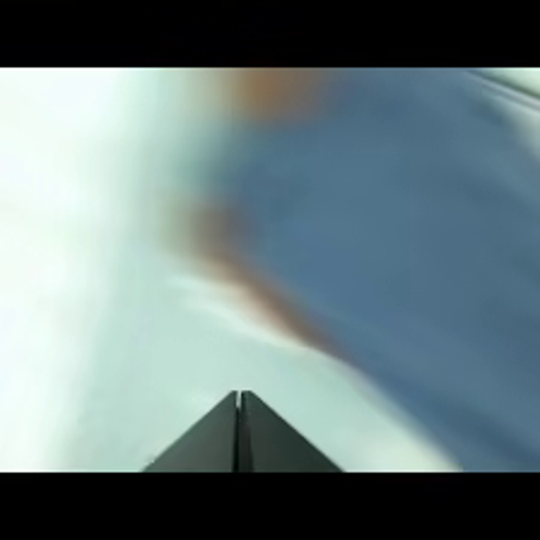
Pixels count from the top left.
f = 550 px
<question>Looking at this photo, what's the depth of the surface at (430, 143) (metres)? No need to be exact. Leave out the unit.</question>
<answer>0.37</answer>
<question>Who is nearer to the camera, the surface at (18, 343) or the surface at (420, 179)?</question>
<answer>surface at (420, 179)</answer>
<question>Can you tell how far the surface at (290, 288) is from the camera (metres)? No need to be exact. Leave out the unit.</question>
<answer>0.44</answer>
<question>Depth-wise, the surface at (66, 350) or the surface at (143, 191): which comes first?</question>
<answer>surface at (143, 191)</answer>
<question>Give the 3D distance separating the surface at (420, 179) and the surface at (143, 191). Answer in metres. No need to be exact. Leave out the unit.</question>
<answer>0.22</answer>
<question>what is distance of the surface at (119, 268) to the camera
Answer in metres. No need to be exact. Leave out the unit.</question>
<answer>0.50</answer>
